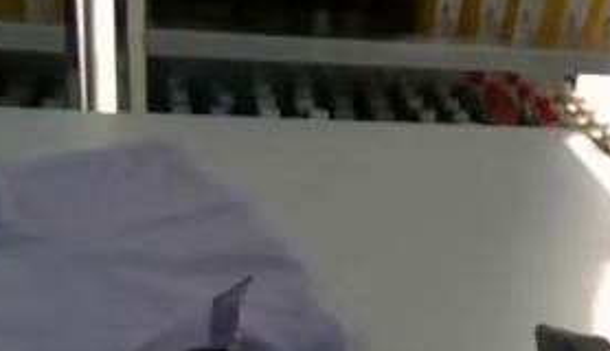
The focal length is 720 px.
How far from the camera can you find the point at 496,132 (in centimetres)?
66.1

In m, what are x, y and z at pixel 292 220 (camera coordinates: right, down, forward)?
(-0.007, 0.030, 0.482)

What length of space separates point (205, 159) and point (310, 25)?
0.649m

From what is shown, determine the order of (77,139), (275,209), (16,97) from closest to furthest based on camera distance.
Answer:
1. (275,209)
2. (77,139)
3. (16,97)

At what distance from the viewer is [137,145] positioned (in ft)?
1.845

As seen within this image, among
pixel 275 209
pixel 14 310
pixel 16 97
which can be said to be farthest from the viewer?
pixel 16 97

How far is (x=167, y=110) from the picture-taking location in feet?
4.208

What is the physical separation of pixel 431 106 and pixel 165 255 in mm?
1008

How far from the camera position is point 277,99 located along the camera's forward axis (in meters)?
1.302

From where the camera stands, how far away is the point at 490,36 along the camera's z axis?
1186 mm

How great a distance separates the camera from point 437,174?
1.861 ft

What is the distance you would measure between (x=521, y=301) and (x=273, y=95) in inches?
37.08

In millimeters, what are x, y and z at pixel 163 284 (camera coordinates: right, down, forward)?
(-77, 60, 407)

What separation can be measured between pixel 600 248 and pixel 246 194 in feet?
0.812

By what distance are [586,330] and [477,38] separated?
86.4 centimetres

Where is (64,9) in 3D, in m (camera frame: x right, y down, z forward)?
(-0.319, -0.222, 1.005)

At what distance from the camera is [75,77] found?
3.391ft

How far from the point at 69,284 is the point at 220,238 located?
0.306ft

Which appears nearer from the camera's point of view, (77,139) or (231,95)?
(77,139)

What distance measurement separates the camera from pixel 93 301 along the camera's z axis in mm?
389

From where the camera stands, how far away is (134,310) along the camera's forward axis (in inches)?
15.05

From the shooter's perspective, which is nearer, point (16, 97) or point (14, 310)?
point (14, 310)

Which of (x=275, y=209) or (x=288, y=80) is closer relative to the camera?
(x=275, y=209)
